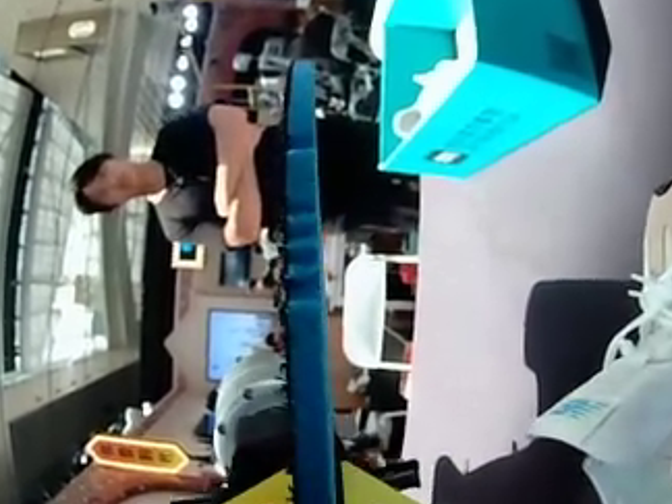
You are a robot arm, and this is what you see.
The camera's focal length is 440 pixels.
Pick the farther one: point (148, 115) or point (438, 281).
point (148, 115)

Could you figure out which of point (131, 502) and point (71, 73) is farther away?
point (71, 73)

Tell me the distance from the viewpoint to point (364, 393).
around 263 cm

